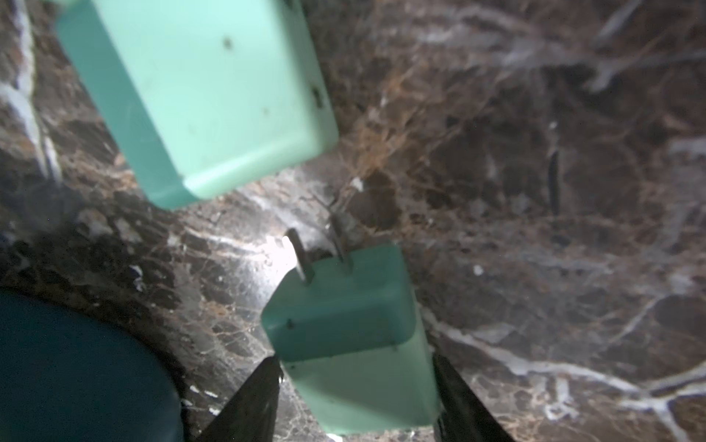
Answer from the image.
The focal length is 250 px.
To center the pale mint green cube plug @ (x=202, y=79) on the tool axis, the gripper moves 2.9 cm to the left and 9.0 cm up.
